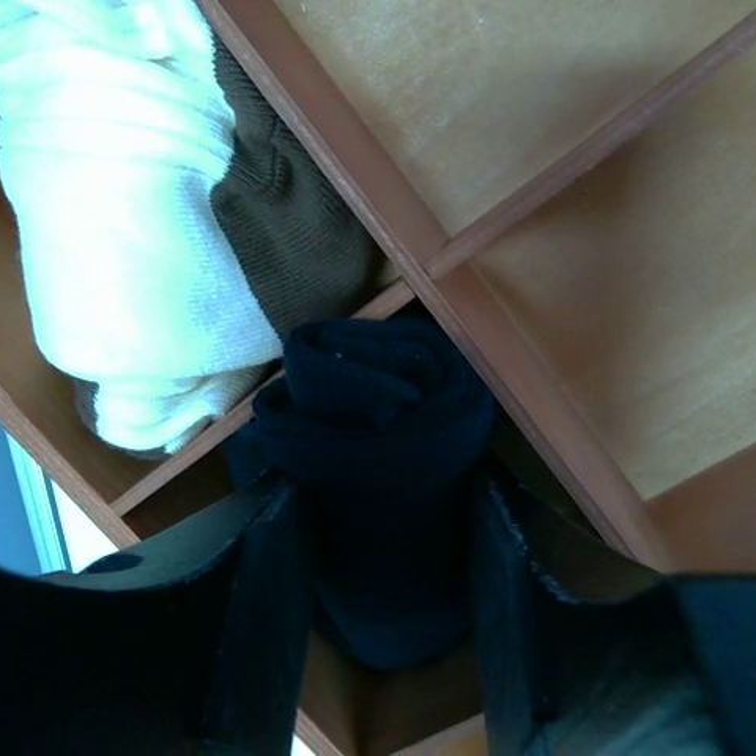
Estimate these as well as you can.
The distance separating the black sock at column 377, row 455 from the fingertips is 4 cm.
